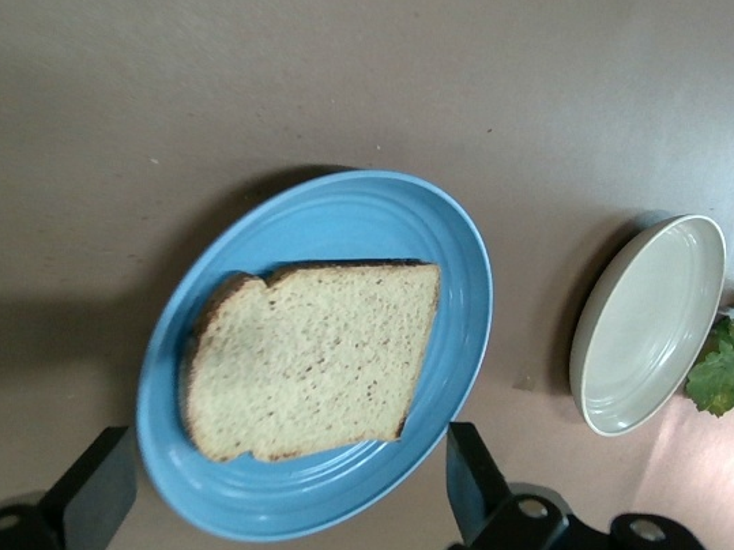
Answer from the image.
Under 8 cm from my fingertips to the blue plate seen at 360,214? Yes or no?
No.
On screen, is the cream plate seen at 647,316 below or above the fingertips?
Above.
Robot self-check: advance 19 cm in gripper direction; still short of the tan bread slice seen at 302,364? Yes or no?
No.
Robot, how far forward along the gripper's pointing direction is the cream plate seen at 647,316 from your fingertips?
About 29.8 cm.
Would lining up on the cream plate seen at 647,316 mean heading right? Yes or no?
Yes.
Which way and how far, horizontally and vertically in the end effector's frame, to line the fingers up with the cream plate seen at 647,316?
Right 29.3 cm, down 3.4 cm.
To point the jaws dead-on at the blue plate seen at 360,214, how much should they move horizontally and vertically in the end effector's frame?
Right 2.6 cm, up 6.5 cm.
